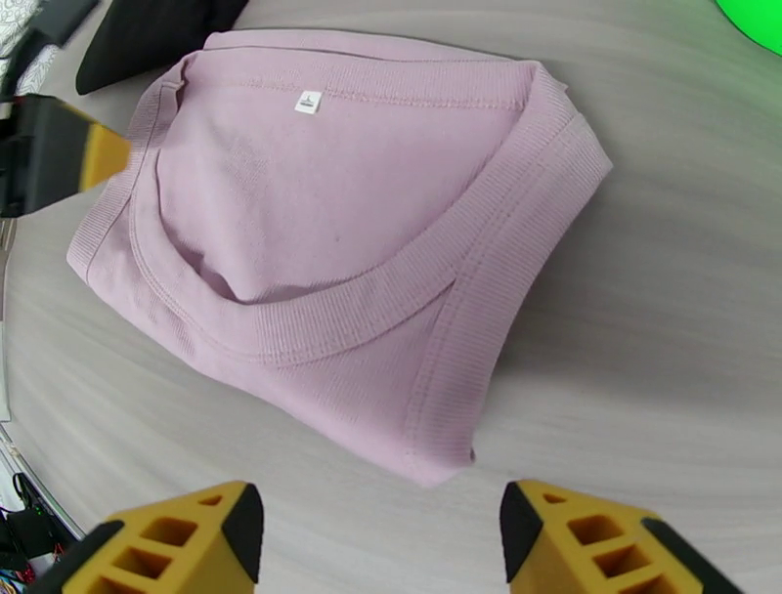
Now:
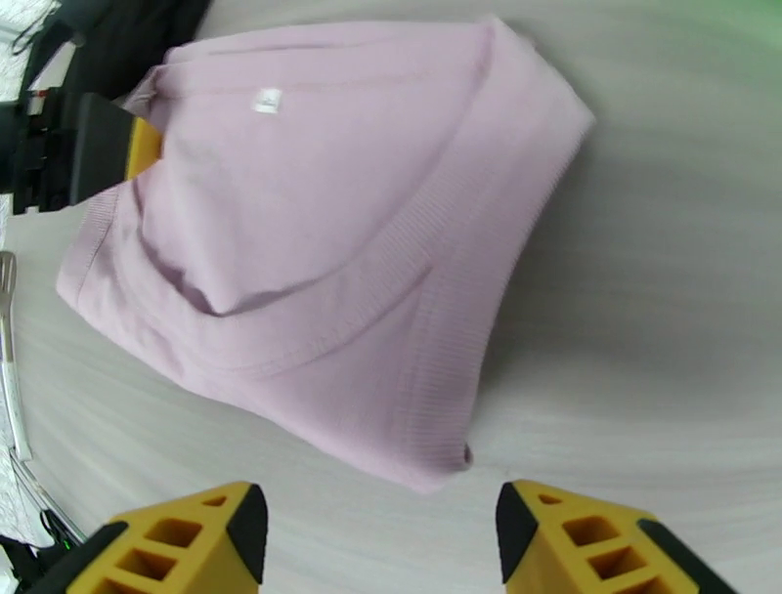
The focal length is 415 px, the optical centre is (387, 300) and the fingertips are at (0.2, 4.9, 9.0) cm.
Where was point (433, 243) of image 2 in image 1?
[458, 261]
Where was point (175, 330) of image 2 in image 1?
[191, 311]
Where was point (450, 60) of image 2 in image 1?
[487, 91]
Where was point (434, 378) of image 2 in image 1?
[448, 382]
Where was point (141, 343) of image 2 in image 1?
[153, 321]
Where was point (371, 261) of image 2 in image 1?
[399, 269]
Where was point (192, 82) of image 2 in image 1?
[229, 71]
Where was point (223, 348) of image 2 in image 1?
[243, 334]
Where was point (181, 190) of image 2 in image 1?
[209, 175]
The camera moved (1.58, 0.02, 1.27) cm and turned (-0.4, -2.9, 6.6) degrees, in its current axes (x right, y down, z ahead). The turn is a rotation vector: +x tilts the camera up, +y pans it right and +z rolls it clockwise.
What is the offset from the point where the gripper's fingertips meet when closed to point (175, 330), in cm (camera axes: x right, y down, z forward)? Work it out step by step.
Match in image 1: (191, 311)
Lens distortion: too large to triangulate
Estimated depth ≈ 19.6 cm
Right of the camera ≈ -11.2 cm
Down from the camera ≈ 1.6 cm
From the fingertips = (right, down, depth) - fingertips = (-11.2, 1.6, 19.6) - (0.2, 4.9, 9.0) = (-11.4, -3.3, 10.6) cm
Between the fingers? no
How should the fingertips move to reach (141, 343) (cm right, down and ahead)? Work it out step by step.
Match in image 1: (153, 321)
Lens distortion: too large to triangulate
Estimated depth ≈ 20.6 cm
Right of the camera ≈ -14.3 cm
Down from the camera ≈ 2.5 cm
From the fingertips = (right, down, depth) - fingertips = (-14.3, 2.5, 20.6) - (0.2, 4.9, 9.0) = (-14.5, -2.4, 11.6) cm
Between the fingers? no
